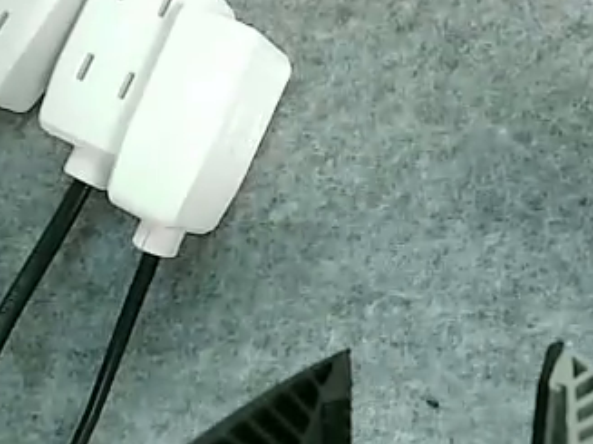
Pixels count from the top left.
Prompt: What's the range from the camera to pixel (309, 434) (cm)?
Response: 11.4 cm

Prompt: Depth reading at pixel (338, 203) (cm)?
Response: 19.9 cm

Prompt: Quick one: depth of pixel (430, 131) (cm)?
Response: 19.6 cm

